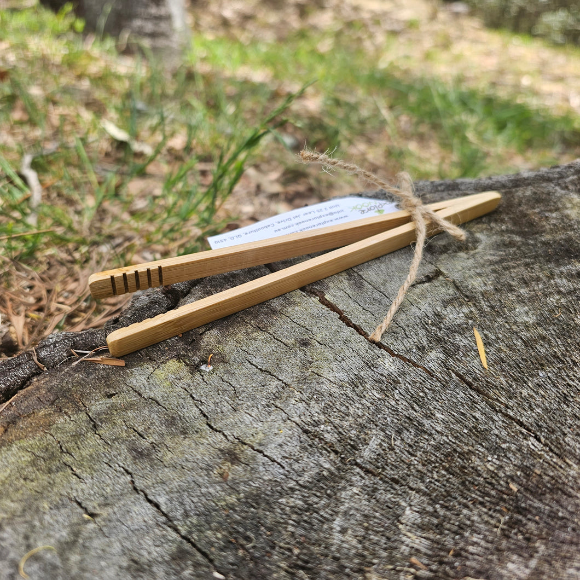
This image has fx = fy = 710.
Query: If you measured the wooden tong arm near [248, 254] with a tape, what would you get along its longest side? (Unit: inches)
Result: 6.2
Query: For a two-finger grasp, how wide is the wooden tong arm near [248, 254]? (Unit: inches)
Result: 0.3
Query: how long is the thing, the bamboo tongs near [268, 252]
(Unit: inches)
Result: 6.3
